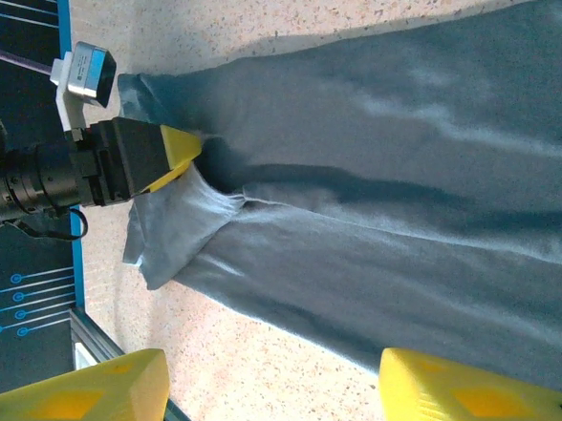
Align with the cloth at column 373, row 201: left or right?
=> right
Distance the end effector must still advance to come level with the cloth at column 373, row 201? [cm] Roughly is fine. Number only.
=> 16
